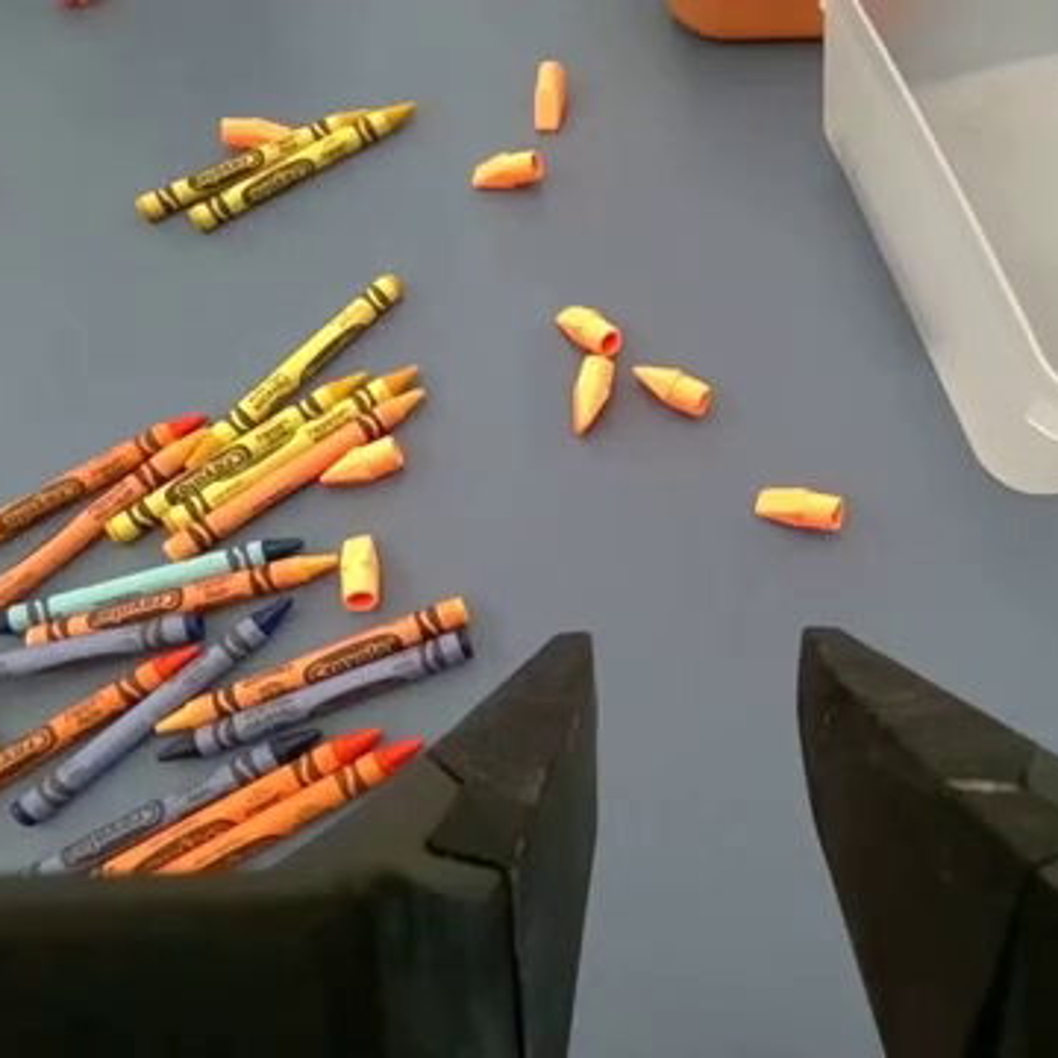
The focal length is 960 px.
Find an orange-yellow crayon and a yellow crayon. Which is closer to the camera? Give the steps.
Orange-yellow crayon: pixel (401, 633), depth ~ 27.1 cm
Yellow crayon: pixel (380, 121), depth ~ 35.4 cm
Depths: 27.1 < 35.4
Answer: orange-yellow crayon
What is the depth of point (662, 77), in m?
0.359
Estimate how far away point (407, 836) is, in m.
0.063
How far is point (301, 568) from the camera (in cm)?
28.3
